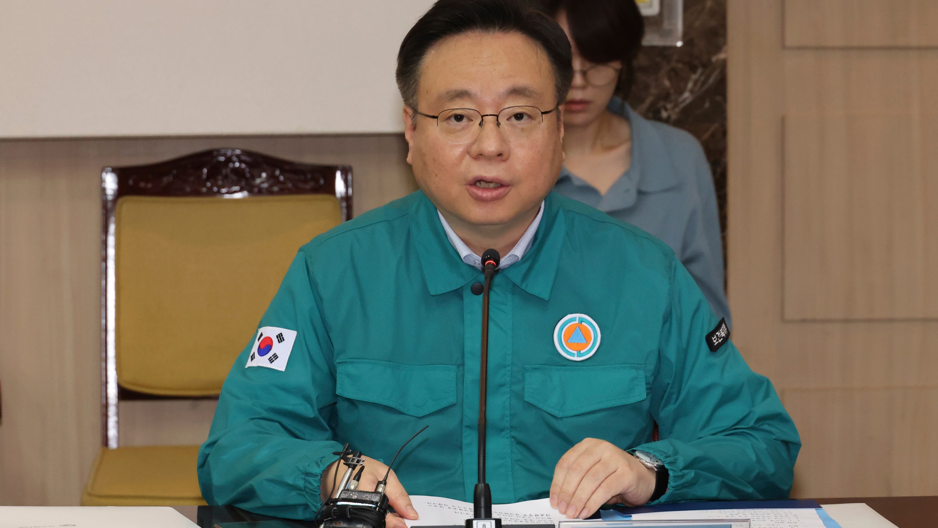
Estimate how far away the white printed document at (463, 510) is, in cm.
231.1
